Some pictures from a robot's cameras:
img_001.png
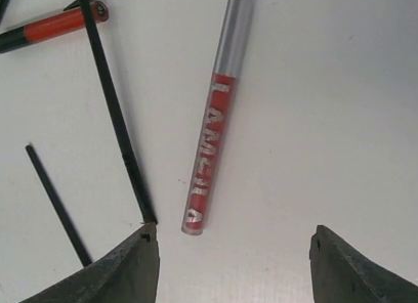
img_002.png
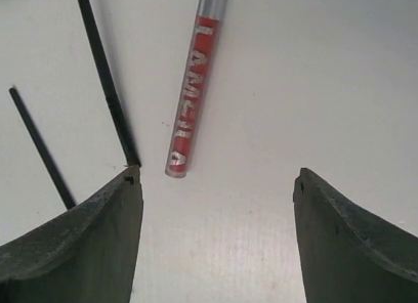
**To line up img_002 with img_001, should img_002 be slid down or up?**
down

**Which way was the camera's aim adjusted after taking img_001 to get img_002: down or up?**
down

